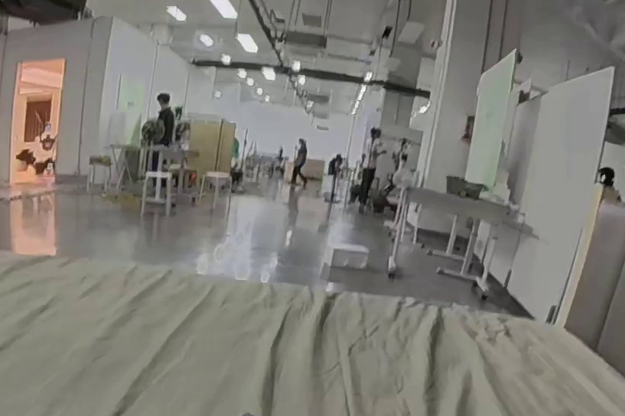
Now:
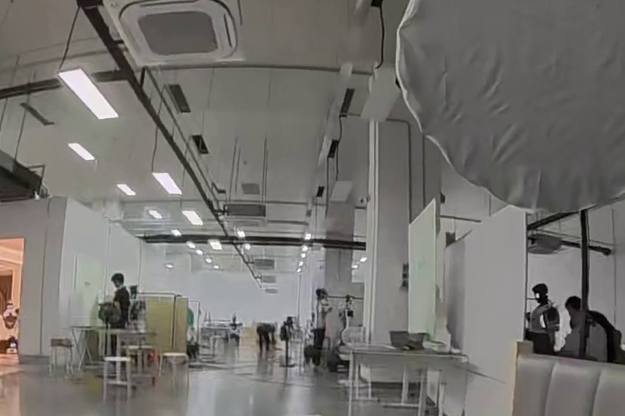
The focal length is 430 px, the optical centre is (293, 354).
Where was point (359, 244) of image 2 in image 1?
[423, 92]
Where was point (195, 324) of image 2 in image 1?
[240, 153]
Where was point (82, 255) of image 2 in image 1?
[126, 75]
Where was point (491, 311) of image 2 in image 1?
[557, 176]
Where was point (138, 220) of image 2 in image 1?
[188, 44]
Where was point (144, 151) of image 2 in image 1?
out of view
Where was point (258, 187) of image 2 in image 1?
[320, 19]
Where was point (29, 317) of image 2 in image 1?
[67, 138]
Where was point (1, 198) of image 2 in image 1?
[41, 21]
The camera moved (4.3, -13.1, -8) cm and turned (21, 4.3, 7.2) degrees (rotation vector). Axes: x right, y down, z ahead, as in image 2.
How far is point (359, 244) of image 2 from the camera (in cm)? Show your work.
Same point in image 1: (423, 92)
Lens distortion: too large to triangulate
Estimated depth ~ 732.4 cm
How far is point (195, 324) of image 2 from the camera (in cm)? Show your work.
Same point in image 1: (240, 153)
Lens distortion: too large to triangulate
Estimated depth ~ 738.5 cm
